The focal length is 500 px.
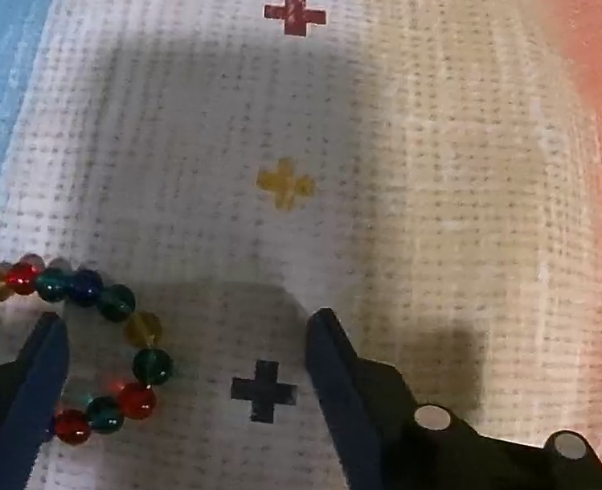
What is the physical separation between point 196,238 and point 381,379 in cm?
6.2

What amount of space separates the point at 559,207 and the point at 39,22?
18.6 cm

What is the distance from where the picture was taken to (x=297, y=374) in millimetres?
122

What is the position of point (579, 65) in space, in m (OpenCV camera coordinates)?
(0.115, -0.066, 0.166)

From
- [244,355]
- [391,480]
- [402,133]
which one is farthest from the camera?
[402,133]

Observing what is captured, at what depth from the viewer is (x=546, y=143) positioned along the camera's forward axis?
0.150m

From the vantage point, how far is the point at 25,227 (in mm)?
123

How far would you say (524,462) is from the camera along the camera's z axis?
0.075 m

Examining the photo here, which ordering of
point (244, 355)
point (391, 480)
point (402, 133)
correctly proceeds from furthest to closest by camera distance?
point (402, 133) > point (244, 355) > point (391, 480)

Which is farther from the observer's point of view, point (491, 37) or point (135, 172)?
point (491, 37)

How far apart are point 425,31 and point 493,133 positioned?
0.043 m

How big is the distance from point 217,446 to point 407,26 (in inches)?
5.62

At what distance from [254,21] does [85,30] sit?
57 millimetres

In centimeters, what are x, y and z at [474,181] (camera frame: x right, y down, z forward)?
(5.3, -1.8, 14.3)

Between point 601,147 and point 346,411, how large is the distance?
0.138 metres

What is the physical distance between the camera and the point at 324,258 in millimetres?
131

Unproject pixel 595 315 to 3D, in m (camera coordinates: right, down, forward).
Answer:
(0.098, 0.024, 0.140)

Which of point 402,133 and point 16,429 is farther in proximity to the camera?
point 402,133

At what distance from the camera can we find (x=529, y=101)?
0.501 feet

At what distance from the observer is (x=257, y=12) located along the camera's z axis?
15.1 cm

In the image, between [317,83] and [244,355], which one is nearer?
[244,355]

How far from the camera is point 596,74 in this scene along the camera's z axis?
0.168 metres

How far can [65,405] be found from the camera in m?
0.113
